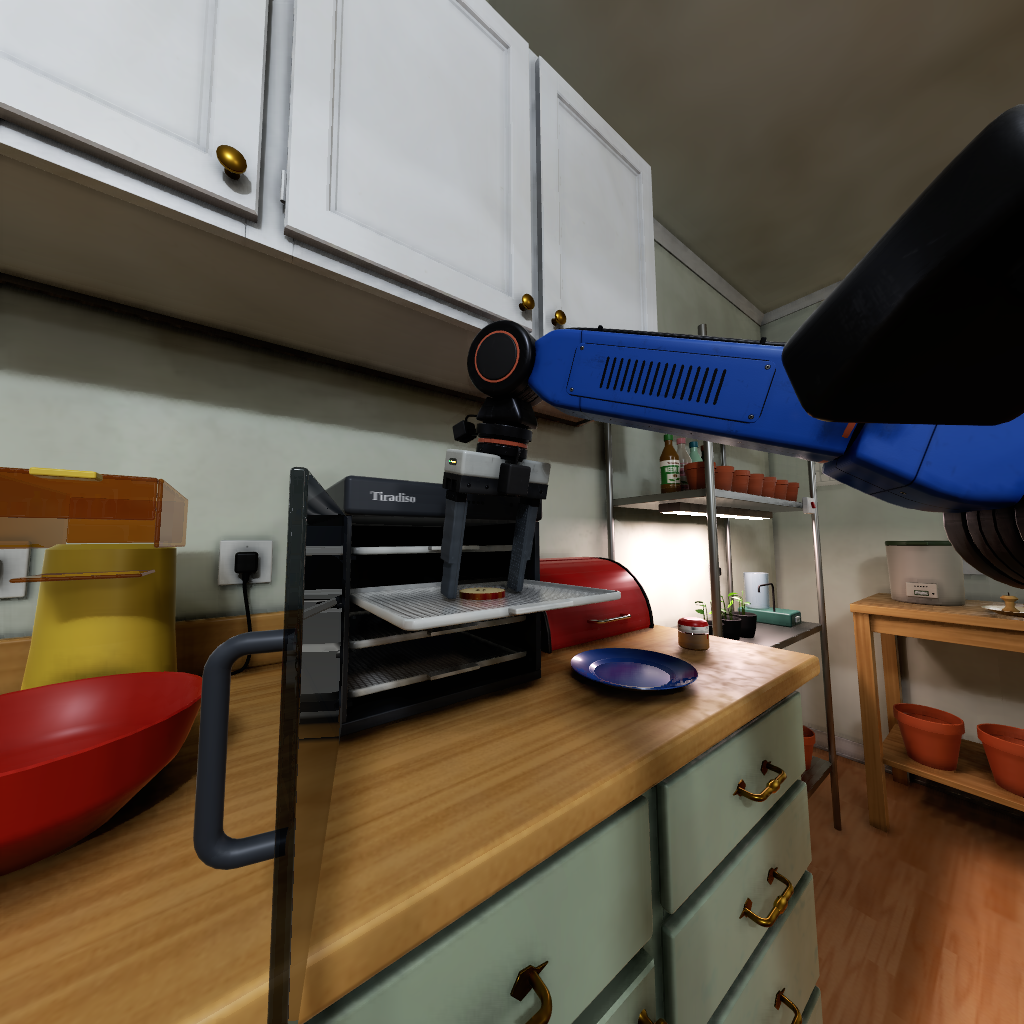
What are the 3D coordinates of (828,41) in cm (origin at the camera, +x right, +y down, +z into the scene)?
(90.3, -134.3, 105.6)

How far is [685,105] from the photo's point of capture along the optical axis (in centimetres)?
120.8

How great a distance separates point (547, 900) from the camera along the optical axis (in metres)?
0.34

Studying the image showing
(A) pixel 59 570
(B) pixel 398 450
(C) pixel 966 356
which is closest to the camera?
(C) pixel 966 356

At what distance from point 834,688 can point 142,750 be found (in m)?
2.78

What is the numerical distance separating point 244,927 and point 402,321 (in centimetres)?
76.8

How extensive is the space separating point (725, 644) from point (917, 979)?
1098 millimetres

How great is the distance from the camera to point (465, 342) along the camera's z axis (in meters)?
0.77

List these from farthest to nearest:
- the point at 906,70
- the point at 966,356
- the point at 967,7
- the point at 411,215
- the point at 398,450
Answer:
the point at 906,70 > the point at 967,7 > the point at 398,450 > the point at 411,215 > the point at 966,356

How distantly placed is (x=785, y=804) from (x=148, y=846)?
2.939ft

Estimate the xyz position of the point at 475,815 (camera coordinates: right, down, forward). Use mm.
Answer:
(-32, 262, 319)

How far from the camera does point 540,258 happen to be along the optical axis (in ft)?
2.58

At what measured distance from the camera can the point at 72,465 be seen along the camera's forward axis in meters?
0.60

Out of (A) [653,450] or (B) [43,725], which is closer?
(B) [43,725]

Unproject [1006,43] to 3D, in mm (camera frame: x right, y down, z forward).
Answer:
(1421, -1346, 1063)

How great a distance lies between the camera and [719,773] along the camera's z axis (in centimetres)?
52.9

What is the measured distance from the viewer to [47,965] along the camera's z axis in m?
0.21

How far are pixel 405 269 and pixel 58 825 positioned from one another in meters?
0.71

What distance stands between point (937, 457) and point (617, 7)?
1490 mm

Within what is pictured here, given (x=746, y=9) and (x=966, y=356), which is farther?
(x=746, y=9)

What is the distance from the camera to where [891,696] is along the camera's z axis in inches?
70.10

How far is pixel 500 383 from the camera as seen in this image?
41.2 cm
